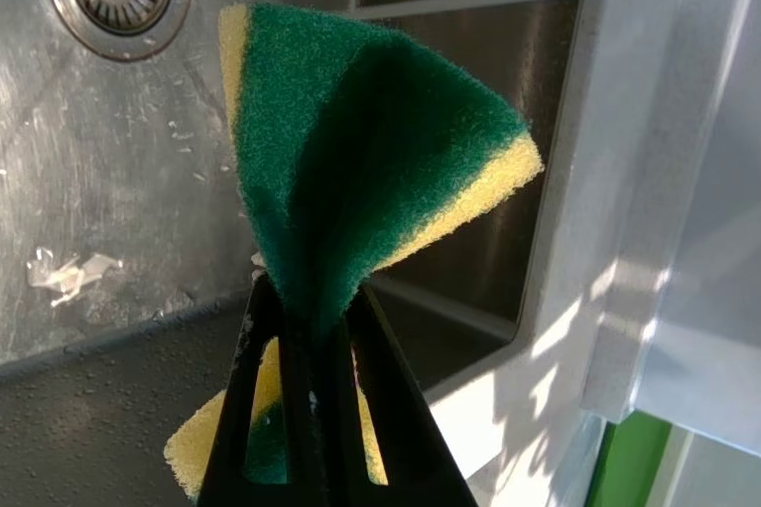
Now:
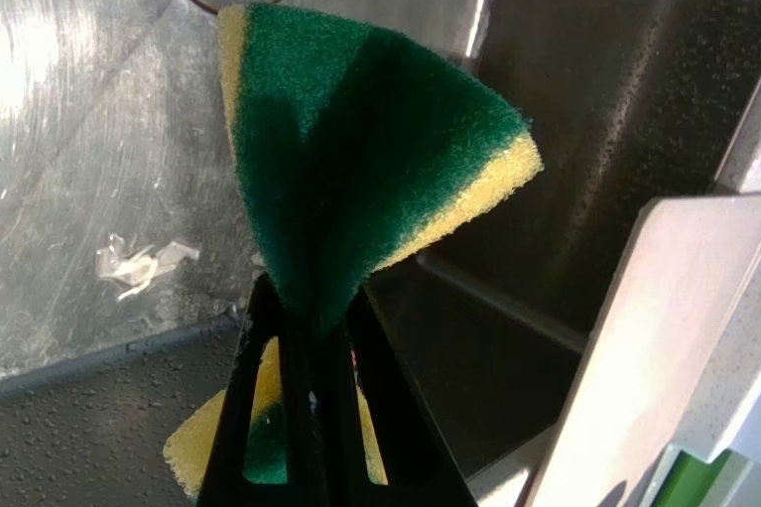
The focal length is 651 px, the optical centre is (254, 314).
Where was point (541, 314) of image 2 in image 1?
[437, 295]
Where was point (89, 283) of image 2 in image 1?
[24, 292]
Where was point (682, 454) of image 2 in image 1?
[602, 423]
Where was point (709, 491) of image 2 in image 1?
[659, 469]
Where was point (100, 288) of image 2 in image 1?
[34, 296]
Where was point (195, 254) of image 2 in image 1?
[119, 264]
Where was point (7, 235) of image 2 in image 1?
out of view
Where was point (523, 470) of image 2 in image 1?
hidden
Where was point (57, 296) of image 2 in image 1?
out of view
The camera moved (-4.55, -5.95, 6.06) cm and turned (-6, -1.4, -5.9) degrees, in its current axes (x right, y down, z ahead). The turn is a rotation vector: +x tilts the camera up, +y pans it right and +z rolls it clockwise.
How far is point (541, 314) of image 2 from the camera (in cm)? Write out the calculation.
In image 1: (437, 295)
Lens distortion: small
With the camera's turn undone = (437, 295) rotated by (6, 1.4, 5.9) degrees = (460, 246)
Shift in x = 460 - 541 = -81 px
Pixels from centre = 460 - 254 = 206 px
Depth = (focal length · move right - pixels from centre · move ahead) / shift = (651 · (-4.55) - 206 · 6.06) / (-81) = (-2962.05 - 1248.36) / (-81) = -4210.41 / (-81) = 52.0 cm
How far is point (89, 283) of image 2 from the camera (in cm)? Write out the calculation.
In image 1: (24, 292)
Lens distortion: small
With the camera's turn undone = (24, 292) rotated by (6, 1.4, 5.9) degrees = (46, 201)
Shift in y = 201 - 283 = -82 px
Pixels from centre = 201 - 314 = -113 px
Depth = (focal length · move down - pixels from centre · move ahead) / shift = (651 · (-5.95) - (-113) · 6.06) / (-82) = (-3873.45 - (-684.78)) / (-82) = -3188.67 / (-82) = 38.9 cm
